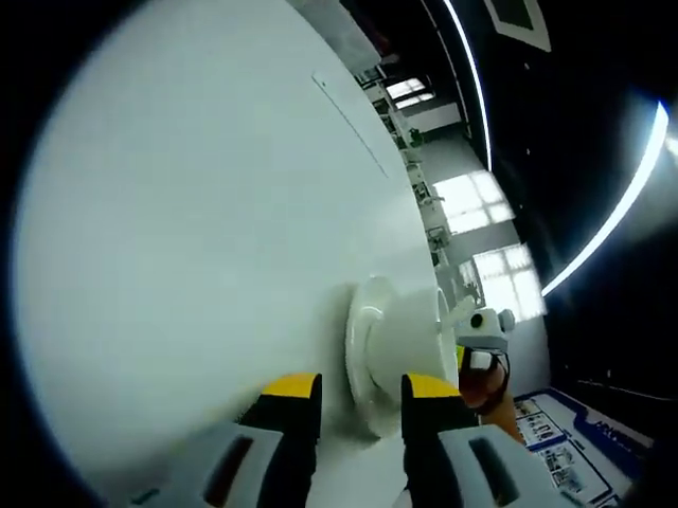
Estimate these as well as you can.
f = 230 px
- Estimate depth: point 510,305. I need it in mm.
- Roughly 3583 mm.
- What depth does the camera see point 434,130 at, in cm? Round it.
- Maybe 440 cm.
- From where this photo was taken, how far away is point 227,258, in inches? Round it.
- The camera is 4 in from point 227,258.
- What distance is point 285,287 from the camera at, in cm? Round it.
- About 13 cm from the camera.
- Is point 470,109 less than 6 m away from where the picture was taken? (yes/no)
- Yes.
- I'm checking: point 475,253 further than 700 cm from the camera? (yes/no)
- No.
